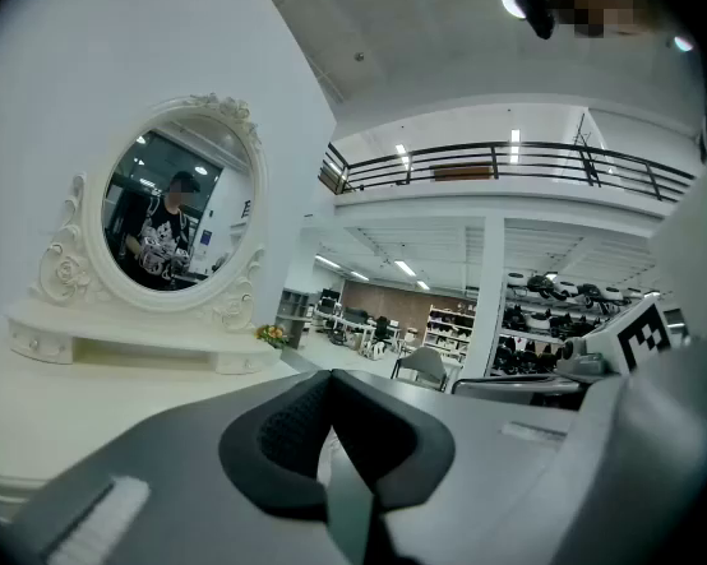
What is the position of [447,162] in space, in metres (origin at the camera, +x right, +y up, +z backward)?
(1.510, 1.860, -2.606)

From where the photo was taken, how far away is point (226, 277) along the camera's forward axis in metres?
0.52

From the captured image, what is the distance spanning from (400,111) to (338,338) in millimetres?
5428

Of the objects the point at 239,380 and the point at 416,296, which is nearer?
the point at 239,380

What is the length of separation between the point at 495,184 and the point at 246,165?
2.54 meters

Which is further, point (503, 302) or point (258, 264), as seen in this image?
point (503, 302)

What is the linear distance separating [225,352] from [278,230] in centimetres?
48.1

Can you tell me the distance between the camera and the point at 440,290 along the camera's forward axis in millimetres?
5380

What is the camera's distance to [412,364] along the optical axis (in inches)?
75.19

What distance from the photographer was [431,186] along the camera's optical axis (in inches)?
90.95

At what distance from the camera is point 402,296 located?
5445mm

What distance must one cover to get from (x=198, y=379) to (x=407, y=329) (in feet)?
17.95

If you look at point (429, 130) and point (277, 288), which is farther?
point (429, 130)

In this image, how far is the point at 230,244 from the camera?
1.810 feet

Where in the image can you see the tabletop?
[78,397]

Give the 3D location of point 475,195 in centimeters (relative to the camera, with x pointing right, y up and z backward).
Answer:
(149.5, 103.1, -204.0)

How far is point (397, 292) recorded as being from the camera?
5.43 meters

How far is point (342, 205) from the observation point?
309.5cm
